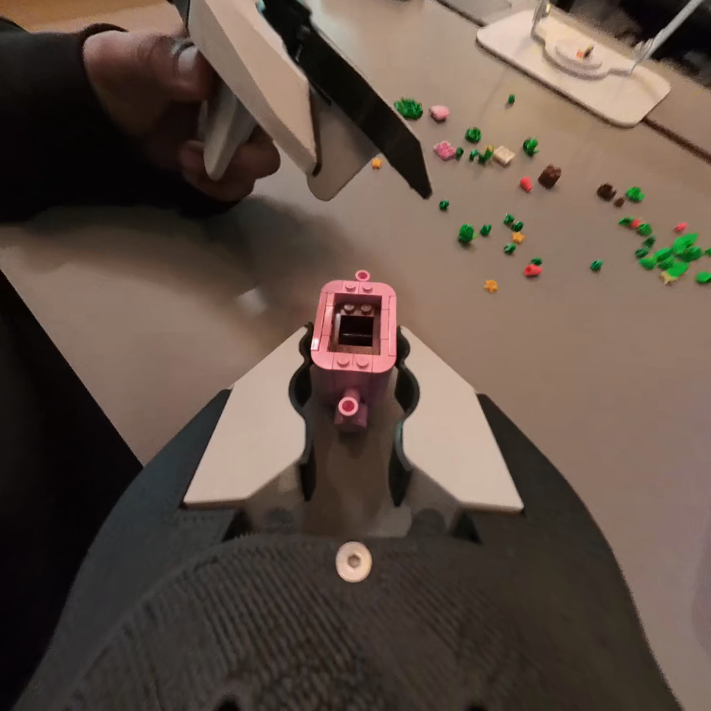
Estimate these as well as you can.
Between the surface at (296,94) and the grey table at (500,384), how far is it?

0.178 meters

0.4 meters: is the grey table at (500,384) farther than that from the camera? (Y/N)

N

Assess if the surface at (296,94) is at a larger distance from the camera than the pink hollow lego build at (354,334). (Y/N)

N

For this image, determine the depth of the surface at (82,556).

0.128 meters

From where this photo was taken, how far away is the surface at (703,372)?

0.213 meters

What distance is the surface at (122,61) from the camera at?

0.144 meters

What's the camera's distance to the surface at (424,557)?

0.050 meters

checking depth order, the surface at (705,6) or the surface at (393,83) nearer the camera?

the surface at (393,83)

